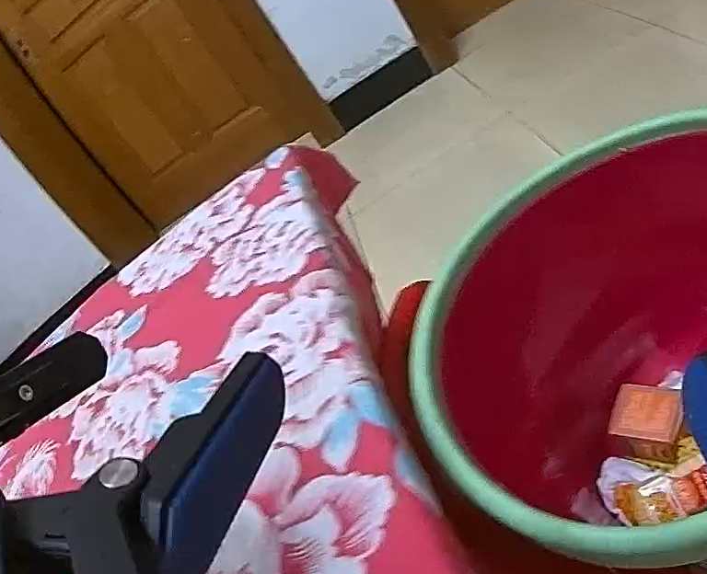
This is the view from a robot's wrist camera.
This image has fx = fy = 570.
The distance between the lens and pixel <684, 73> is 108.2 cm.
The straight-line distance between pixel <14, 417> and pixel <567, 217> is 31.8 cm.
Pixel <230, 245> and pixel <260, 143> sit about 168.5 cm from each other.
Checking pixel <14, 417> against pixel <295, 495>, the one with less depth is pixel <14, 417>.
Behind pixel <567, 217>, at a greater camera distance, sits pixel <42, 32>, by 135.4 cm.
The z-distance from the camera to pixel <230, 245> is 44.4 cm.
